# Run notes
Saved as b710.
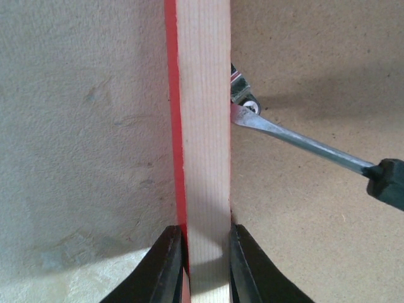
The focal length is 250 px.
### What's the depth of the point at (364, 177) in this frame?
Depth: 10.8 cm.

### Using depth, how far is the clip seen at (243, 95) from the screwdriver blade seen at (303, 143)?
Approximately 2.9 cm.

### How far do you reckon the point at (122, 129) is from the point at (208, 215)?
Straight line: 4.1 cm.

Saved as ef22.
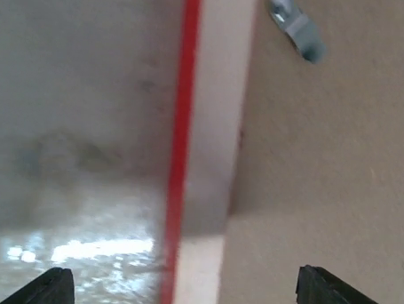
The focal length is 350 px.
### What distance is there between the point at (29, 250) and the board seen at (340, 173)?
Around 11.8 cm.

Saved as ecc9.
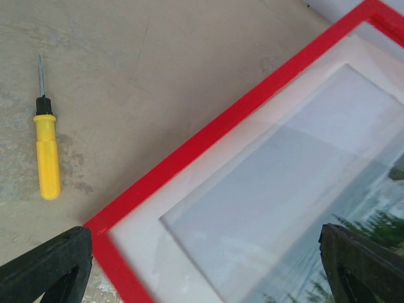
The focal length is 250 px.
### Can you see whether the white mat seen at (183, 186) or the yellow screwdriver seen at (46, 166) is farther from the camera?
The white mat is the farther one.

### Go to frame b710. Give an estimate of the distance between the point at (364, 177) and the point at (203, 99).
It comes to 8.5 cm.

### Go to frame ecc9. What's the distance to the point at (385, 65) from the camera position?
Looks like 31.6 cm.

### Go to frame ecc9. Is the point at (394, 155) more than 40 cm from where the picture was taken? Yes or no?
No.

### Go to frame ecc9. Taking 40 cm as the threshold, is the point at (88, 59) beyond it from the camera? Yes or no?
No.

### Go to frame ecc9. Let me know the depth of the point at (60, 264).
Depth: 7.5 cm.

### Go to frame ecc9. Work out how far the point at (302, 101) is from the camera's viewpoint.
It's about 30.4 cm away.

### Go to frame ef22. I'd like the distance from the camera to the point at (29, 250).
Around 11.2 cm.

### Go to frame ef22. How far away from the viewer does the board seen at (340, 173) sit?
Maybe 13.8 cm.

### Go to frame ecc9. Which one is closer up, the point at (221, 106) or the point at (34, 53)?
The point at (34, 53) sits closer.

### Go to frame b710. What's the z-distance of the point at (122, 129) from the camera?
8.6 cm or so.

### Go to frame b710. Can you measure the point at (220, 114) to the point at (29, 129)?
It comes to 6.1 cm.

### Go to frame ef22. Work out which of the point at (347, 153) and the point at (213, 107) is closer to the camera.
the point at (213, 107)

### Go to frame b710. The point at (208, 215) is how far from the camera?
7.9 cm.

